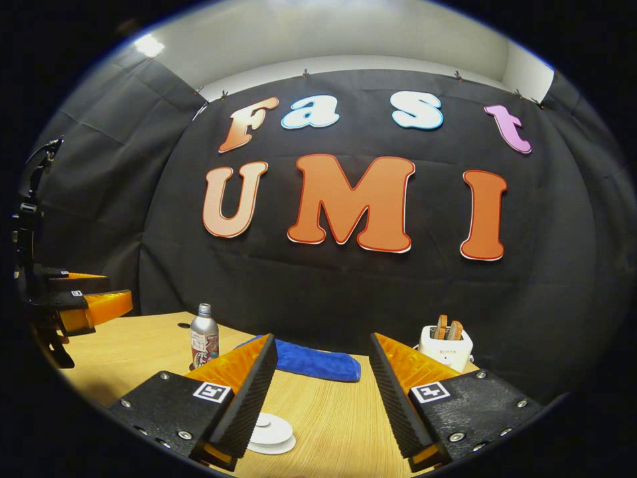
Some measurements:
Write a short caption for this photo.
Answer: Robot gripper facing a tabletop and letter-covered backdrop
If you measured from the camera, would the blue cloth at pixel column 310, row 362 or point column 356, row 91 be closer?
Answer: the blue cloth at pixel column 310, row 362
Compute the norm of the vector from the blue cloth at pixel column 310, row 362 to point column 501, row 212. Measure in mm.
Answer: 765 mm
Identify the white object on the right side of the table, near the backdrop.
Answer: A toaster with bread slices
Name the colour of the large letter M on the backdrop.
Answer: Orange-brown
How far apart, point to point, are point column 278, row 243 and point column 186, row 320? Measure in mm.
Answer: 557 mm
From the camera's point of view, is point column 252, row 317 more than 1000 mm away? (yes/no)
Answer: no
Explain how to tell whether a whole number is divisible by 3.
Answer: Add up its digits, and if that sum is divisible by 3, so is the number.
